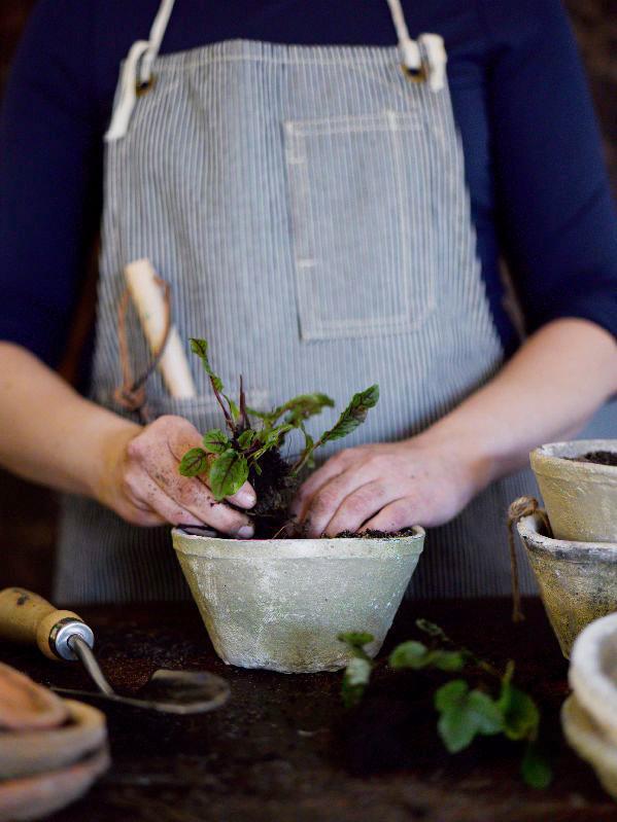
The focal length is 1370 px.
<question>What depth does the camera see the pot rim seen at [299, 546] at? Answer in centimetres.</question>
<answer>84.5 centimetres</answer>
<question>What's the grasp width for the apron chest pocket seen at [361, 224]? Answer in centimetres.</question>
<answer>11.9 centimetres</answer>
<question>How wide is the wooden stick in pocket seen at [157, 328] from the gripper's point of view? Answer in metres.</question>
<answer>0.025 metres</answer>
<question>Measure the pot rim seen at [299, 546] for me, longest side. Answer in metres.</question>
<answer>0.155 metres</answer>
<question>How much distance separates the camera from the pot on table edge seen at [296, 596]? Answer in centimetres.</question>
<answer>85.5 centimetres</answer>
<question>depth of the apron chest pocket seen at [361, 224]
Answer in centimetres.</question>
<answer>114.2 centimetres</answer>
